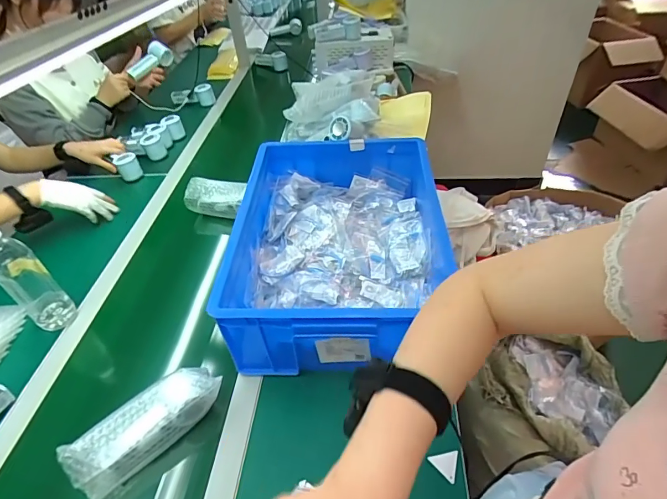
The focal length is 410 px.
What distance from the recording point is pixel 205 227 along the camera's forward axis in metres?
1.012

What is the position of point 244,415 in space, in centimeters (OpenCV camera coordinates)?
(-14.2, 26.5, 66.3)

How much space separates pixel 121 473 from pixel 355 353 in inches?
13.92

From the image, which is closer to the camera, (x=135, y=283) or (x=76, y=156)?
(x=76, y=156)

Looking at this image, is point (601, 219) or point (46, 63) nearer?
point (46, 63)

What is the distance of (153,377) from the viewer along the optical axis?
2.063 metres

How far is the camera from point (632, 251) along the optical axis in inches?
9.10

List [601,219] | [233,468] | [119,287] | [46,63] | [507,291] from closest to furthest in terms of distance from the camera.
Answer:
1. [507,291]
2. [233,468]
3. [46,63]
4. [601,219]
5. [119,287]

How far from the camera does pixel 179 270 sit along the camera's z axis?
5.932 ft

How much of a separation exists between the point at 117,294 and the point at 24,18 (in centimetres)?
106.3

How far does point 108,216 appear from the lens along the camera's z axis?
3.224 feet

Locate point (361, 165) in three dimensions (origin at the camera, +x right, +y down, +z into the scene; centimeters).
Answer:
(6.0, -18.2, 90.1)

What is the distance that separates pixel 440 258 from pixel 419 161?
27.5 cm

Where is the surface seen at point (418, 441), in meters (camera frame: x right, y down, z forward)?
(0.059, 0.133, 0.287)

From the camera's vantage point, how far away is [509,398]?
3.097 ft

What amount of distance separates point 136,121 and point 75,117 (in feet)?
0.663

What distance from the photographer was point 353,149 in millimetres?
871

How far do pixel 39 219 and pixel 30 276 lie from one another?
0.815 ft

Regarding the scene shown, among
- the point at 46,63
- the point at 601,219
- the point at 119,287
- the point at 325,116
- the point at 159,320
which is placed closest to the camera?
the point at 325,116

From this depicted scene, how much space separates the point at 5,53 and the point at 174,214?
68.8 centimetres

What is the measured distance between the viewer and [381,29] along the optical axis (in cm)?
140.2

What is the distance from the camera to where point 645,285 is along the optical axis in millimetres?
224

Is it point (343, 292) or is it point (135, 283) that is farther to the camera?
point (135, 283)
